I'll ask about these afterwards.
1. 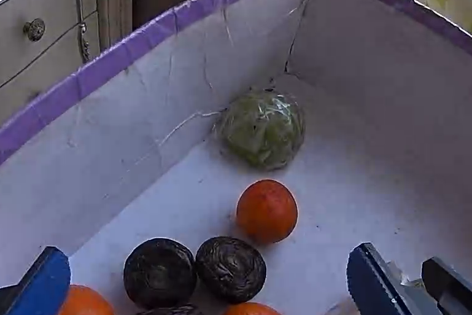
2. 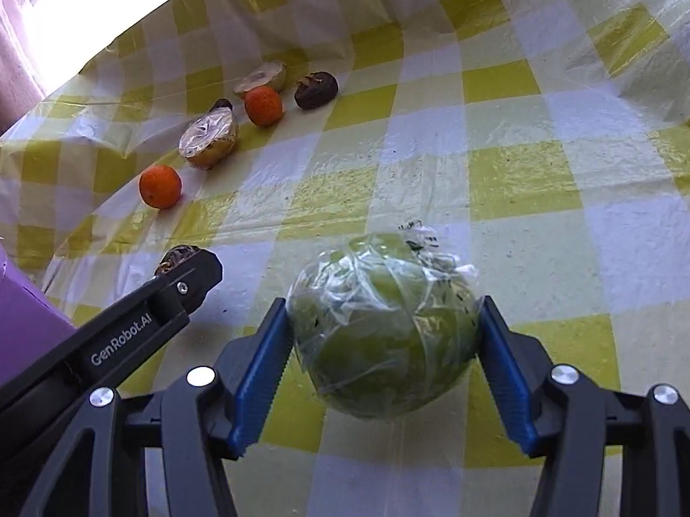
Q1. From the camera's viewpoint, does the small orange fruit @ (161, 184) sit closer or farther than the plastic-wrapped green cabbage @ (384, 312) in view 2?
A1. farther

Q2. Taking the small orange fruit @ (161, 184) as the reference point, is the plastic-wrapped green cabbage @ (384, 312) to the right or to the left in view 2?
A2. right

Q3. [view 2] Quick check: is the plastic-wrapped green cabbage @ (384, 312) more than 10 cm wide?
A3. nope

